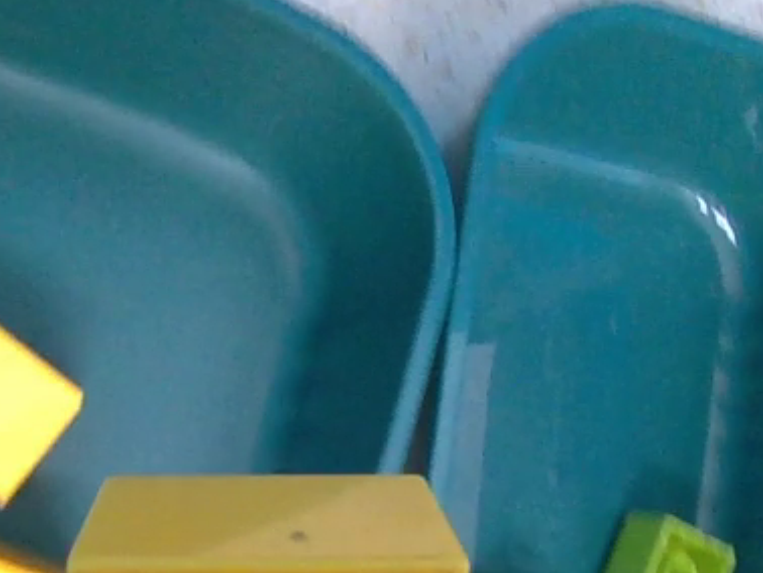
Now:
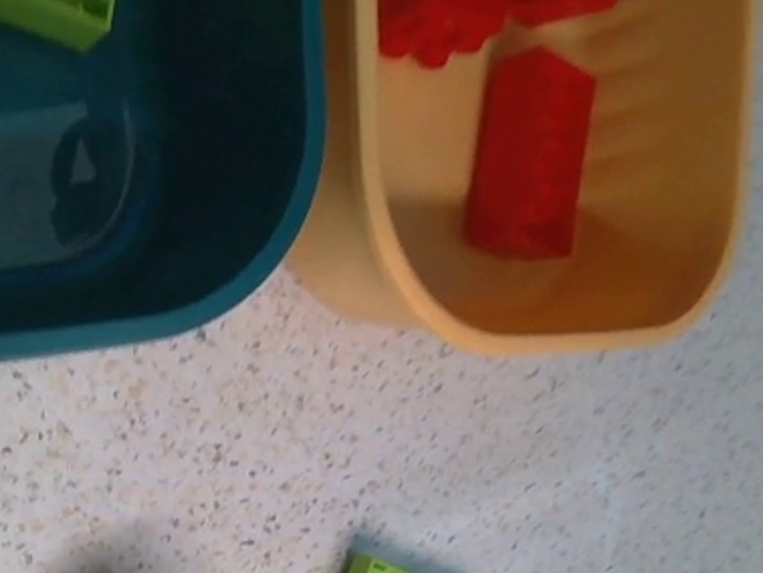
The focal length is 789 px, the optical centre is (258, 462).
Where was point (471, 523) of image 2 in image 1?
out of view
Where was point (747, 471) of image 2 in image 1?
out of view
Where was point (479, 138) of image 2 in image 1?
out of view
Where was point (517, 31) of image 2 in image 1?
out of view
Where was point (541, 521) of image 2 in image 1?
out of view
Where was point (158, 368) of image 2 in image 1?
out of view
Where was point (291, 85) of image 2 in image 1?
out of view
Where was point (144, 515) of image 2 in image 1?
out of view
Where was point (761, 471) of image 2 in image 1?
out of view
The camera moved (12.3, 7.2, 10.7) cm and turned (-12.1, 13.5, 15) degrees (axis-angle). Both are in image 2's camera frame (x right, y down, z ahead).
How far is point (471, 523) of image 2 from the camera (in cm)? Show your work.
Match in image 1: out of view, so can't triangulate
Depth ≈ 30.8 cm
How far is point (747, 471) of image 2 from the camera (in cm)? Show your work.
Match in image 1: out of view, so can't triangulate
Depth ≈ 41.0 cm
